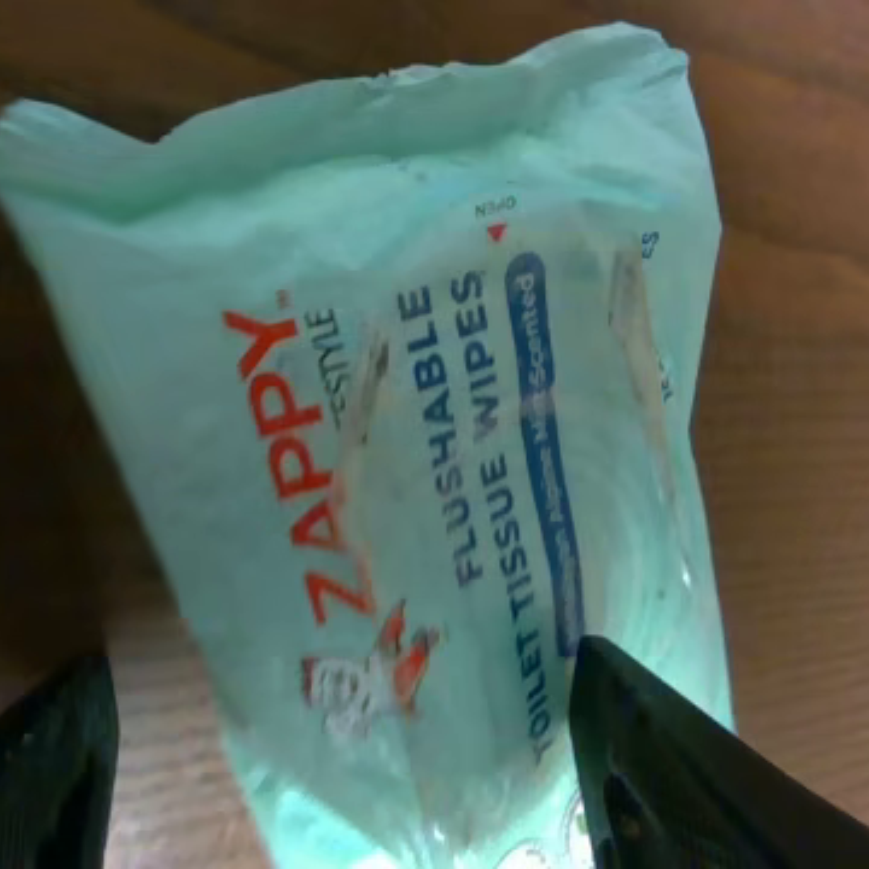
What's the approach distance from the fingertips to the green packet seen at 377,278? Around 0.8 centimetres to go.
